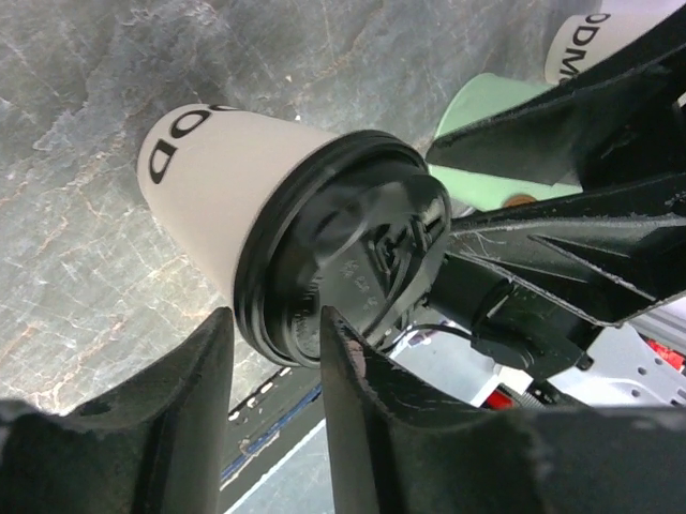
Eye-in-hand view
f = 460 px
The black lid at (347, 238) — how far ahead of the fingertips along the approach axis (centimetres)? around 0.9 centimetres
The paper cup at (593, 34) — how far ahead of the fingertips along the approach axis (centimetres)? around 32.1 centimetres
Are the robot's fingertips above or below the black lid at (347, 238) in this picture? below
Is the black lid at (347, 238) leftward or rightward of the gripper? right
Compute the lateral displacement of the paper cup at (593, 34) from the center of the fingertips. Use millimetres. 276 millimetres to the right
